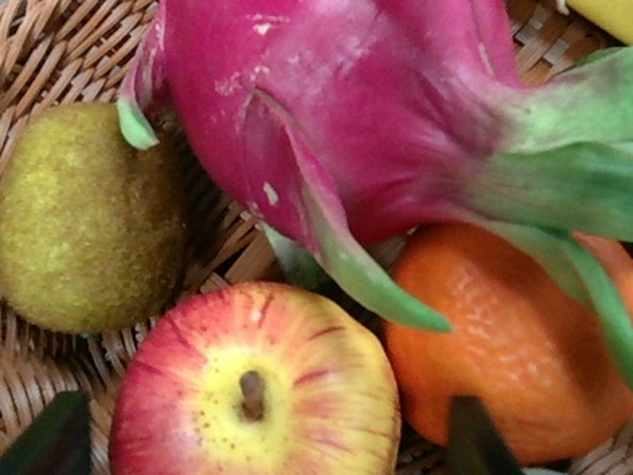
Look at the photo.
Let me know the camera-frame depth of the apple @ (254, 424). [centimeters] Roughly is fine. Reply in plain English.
Depth: 15 centimetres.
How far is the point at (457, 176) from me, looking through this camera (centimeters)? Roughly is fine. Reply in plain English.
Close to 14 centimetres.
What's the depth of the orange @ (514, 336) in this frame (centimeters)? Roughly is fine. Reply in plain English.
15 centimetres or so.
